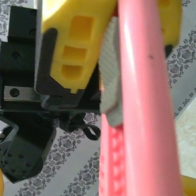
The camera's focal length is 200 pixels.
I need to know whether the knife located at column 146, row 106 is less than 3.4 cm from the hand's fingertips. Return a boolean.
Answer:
false
